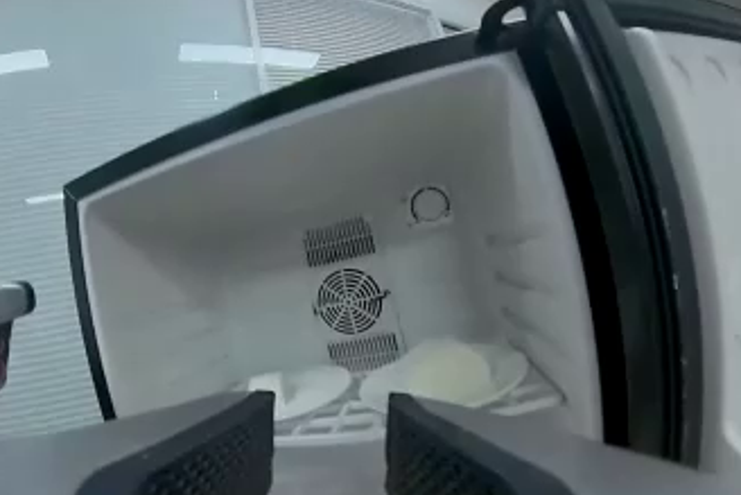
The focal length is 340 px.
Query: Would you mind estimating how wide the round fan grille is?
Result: 8.5 centimetres.
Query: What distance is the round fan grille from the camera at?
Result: 42.0 centimetres.
